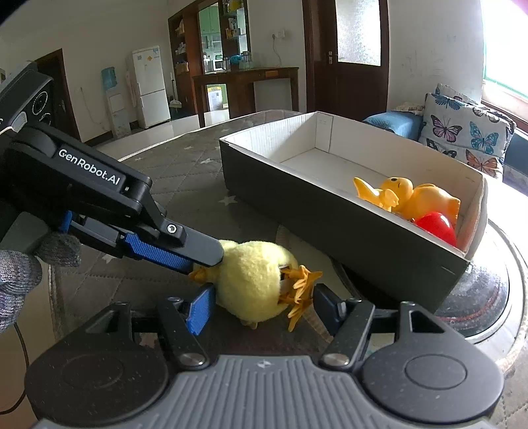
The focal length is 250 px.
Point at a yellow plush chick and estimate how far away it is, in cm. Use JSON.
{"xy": [257, 279], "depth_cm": 12.7}
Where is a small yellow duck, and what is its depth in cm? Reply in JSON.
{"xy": [422, 200], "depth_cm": 20.6}
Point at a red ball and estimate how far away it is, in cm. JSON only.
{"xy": [433, 222], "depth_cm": 17.0}
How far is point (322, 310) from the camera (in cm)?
10.5
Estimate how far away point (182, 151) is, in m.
0.469
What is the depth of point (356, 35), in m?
1.711
